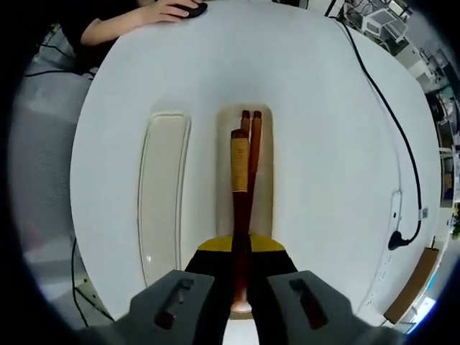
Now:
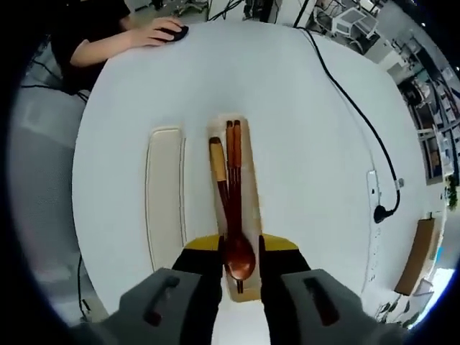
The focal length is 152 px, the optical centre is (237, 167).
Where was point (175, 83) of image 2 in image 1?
[187, 61]
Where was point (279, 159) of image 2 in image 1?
[301, 166]
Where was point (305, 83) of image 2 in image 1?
[339, 78]
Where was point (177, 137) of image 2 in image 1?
[182, 125]
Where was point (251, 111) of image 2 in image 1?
[274, 103]
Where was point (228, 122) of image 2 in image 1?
[243, 112]
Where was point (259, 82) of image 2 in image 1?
[287, 68]
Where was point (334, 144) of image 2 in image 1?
[364, 154]
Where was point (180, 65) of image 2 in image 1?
[196, 43]
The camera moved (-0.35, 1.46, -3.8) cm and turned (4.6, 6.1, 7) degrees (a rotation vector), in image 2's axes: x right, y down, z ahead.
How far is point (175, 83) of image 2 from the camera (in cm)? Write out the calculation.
Match in image 1: (187, 61)
Lens distortion: too large to triangulate
Depth by eye: about 21.1 cm
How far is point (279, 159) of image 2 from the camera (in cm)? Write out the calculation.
Match in image 1: (301, 166)
Lens distortion: small
Without the rotation = (301, 166) rotated by (-4.6, -6.1, -7) degrees = (283, 171)
Parallax in y = 171 - 159 = 12 px
Pixels from centre = 171 - 167 = 4 px
Depth = (focal length * move down - pixels from centre * move ahead) / parallax = (152 * 1.46 - 4 * (-3.8)) / 12 = (221.92 - (-15.2)) / 12 = 237.12 / 12 = 19.8 cm
